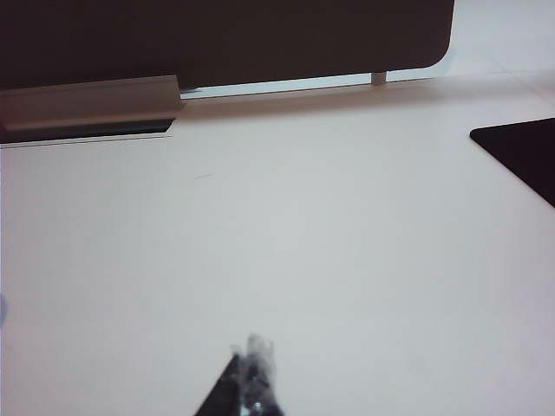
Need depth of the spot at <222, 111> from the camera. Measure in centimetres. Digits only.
61.9
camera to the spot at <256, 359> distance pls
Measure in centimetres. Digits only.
24.7
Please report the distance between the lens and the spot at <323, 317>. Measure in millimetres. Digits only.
268
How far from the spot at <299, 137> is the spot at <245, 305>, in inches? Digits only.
11.2
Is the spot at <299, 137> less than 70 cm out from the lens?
Yes.
